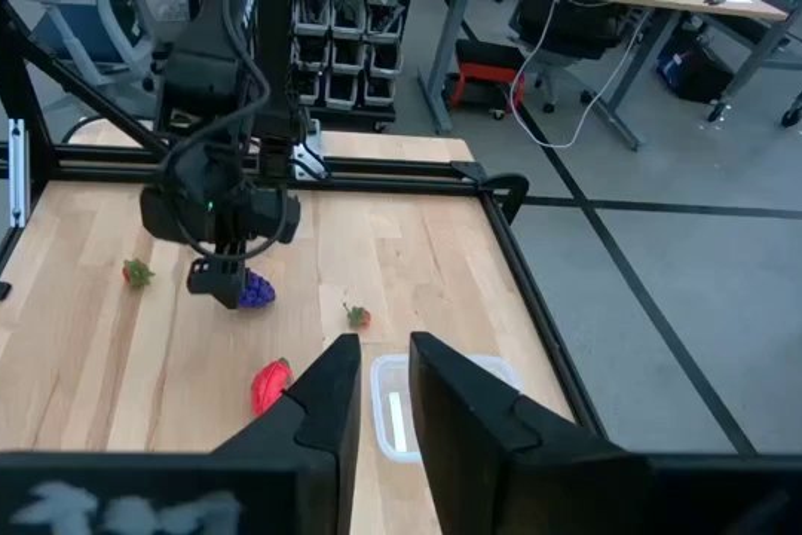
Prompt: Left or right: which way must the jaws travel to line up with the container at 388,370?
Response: Right.

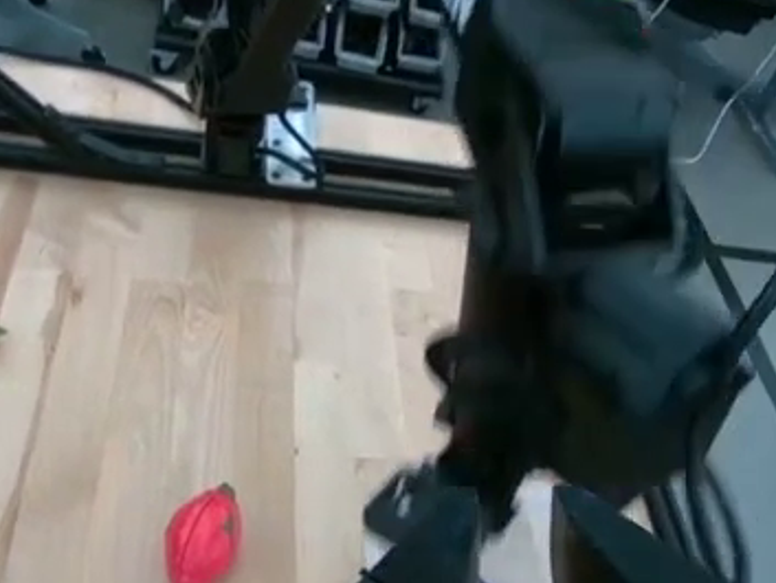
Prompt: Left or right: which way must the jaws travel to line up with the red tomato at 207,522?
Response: Left.

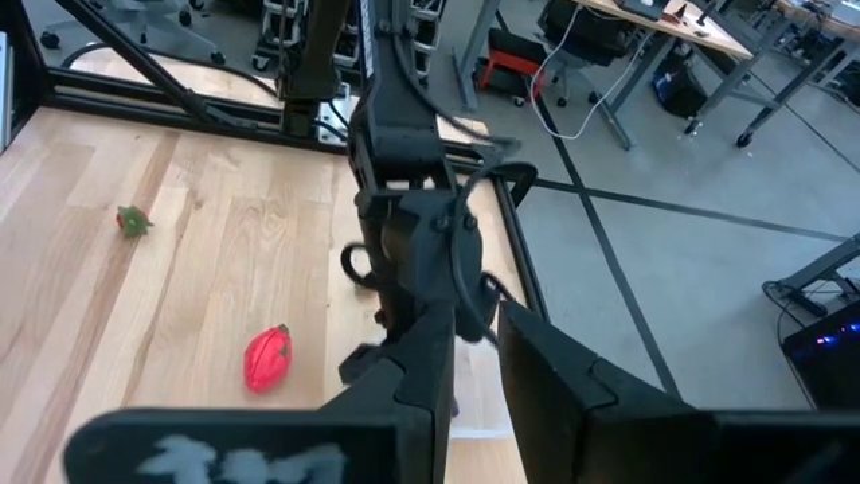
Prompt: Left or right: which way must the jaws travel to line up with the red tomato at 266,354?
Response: Left.

